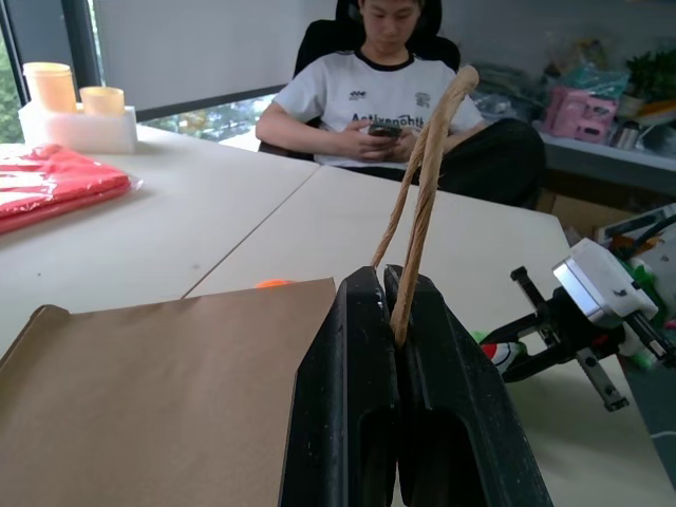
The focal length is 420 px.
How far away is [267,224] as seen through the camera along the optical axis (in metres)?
0.507

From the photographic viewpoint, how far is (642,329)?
0.737ft

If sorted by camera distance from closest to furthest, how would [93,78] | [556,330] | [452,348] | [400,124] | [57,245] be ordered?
[452,348], [556,330], [57,245], [93,78], [400,124]

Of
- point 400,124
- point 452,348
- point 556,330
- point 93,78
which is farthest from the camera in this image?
point 400,124

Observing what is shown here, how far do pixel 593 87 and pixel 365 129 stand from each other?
0.782 m

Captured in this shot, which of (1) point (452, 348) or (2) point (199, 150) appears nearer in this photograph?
(1) point (452, 348)

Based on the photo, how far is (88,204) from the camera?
477 mm

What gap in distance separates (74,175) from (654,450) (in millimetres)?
617

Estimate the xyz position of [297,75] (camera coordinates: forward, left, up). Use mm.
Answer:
(1122, 111, 486)

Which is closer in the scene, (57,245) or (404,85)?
(57,245)

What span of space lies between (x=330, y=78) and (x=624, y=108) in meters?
0.978

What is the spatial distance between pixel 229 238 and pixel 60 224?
177 mm

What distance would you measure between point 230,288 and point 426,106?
906mm

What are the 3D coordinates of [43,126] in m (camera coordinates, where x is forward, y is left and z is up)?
(0.577, 0.412, 0.181)

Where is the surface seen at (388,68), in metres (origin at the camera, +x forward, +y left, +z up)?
(1.099, -0.131, 0.496)

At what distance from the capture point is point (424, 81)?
1.115m

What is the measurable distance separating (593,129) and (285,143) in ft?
3.211

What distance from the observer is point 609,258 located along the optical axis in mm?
242

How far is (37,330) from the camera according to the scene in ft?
0.824

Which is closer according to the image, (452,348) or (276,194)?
(452,348)

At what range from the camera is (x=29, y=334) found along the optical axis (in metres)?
0.245

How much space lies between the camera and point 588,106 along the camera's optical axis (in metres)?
1.285

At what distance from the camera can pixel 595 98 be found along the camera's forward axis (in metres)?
1.270
